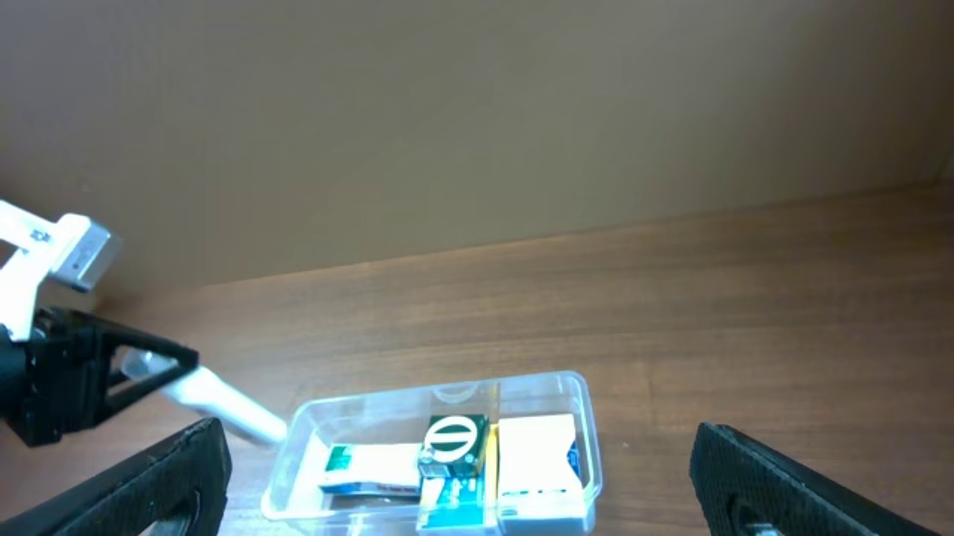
Question: If the gripper were to line up with the green Zam-Buk box at (455, 439), would it shift left or right?
Options: left | right
Answer: left

Question: What's the z-distance of the green Zam-Buk box at (455, 439) from the camera?
Options: 0.495 meters | 0.313 meters
Answer: 0.495 meters

